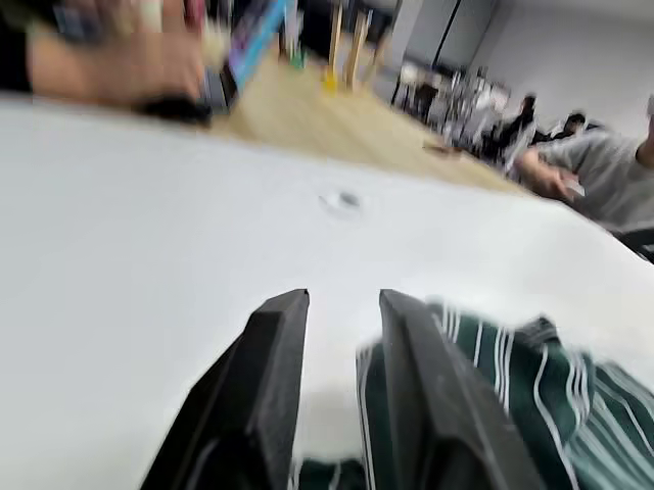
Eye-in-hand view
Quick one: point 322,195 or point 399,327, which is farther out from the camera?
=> Point 322,195.
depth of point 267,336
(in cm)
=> Around 6.8 centimeters.
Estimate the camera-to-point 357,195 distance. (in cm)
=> Around 36.3 centimeters.
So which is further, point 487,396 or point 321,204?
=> Point 321,204.
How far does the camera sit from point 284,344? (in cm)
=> Around 6.9 centimeters.
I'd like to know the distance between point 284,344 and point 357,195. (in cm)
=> Around 31.4 centimeters.
